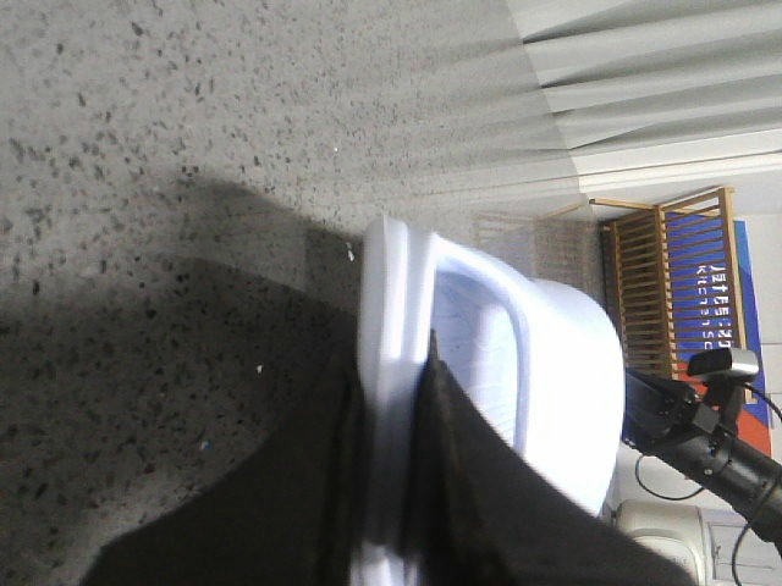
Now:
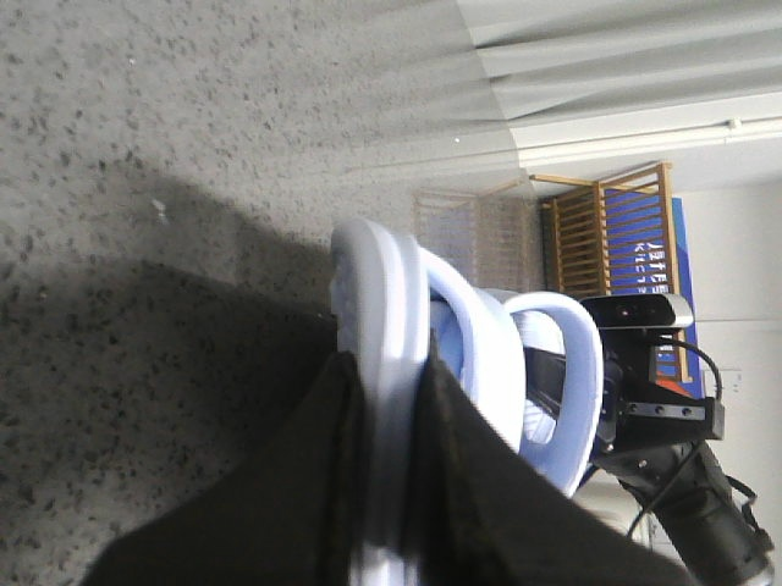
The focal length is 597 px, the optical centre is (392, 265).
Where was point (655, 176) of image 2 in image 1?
[717, 200]
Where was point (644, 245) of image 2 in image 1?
[706, 268]
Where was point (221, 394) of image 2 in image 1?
hidden
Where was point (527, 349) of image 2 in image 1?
hidden
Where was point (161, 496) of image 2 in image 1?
hidden
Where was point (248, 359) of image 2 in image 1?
hidden
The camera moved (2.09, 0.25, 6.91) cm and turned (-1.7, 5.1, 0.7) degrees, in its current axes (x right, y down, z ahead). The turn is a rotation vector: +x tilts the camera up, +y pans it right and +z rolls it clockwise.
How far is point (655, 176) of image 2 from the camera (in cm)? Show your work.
Match in image 1: (717, 200)
Lens distortion: small
Corrected for the turn = (717, 200) rotated by (1.7, -5.1, -0.7) degrees = (651, 182)
Disparity in y = 182 − 176 = 6 px, too small to triangulate
Depth ≈ 118.4 cm
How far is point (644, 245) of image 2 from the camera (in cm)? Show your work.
Match in image 1: (706, 268)
Lens distortion: small
Corrected for the turn = (706, 268) rotated by (1.7, -5.1, -0.7) degrees = (641, 247)
Disparity in x = 641 − 644 = -3 px, too small to triangulate
Depth ≈ 119.1 cm
